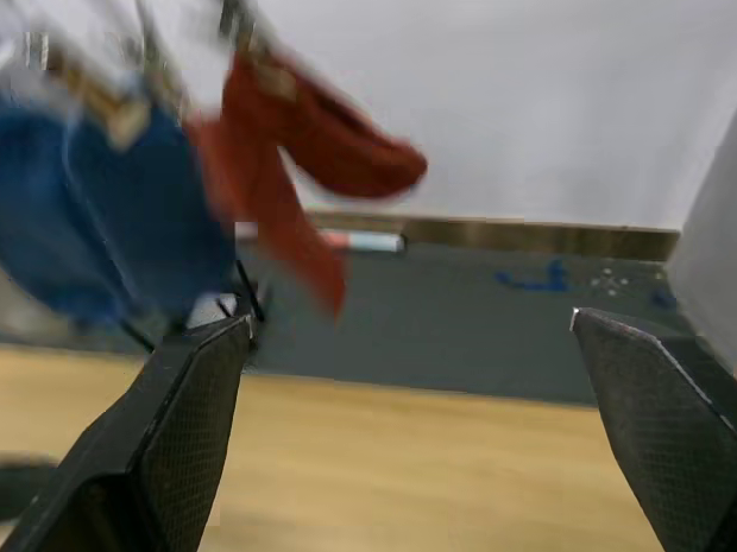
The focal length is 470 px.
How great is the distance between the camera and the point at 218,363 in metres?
0.08

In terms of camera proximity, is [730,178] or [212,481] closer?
[212,481]

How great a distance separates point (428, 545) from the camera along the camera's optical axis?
0.787ft

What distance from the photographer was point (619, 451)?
0.279 feet

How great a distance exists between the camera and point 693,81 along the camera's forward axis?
798 mm

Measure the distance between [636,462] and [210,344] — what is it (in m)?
0.08

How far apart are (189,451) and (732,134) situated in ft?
3.55

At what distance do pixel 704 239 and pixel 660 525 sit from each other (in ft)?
3.60

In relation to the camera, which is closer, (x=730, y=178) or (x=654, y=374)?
(x=654, y=374)

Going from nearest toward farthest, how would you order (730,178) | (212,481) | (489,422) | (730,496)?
(730,496)
(212,481)
(489,422)
(730,178)

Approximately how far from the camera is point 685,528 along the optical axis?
0.219ft

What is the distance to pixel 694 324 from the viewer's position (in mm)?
986

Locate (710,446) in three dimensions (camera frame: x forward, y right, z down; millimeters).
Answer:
(62, 47, 23)

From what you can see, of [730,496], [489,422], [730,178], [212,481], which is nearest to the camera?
[730,496]

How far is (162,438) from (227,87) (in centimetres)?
17.3

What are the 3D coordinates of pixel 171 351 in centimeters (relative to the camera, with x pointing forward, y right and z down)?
(7.5, -3.2, 1.2)

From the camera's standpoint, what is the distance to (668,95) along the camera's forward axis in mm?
820

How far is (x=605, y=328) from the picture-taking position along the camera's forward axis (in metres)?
0.09

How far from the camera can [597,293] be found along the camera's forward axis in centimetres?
107.2

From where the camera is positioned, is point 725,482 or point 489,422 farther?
point 489,422

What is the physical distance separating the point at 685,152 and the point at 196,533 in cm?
108.0

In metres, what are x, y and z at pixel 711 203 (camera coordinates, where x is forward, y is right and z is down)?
(0.912, 0.694, -0.147)

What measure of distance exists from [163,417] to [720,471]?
7.5 centimetres
